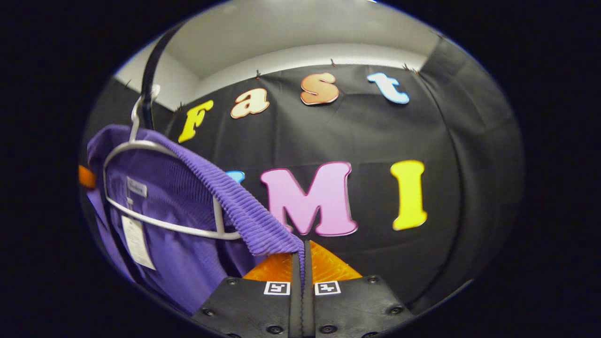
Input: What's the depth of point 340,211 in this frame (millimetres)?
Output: 473 millimetres
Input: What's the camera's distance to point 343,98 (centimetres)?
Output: 61 centimetres
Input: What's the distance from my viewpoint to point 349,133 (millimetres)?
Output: 556 millimetres
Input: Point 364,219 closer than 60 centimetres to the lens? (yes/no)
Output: yes
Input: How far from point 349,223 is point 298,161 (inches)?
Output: 12 inches
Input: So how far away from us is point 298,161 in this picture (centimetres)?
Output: 56 centimetres
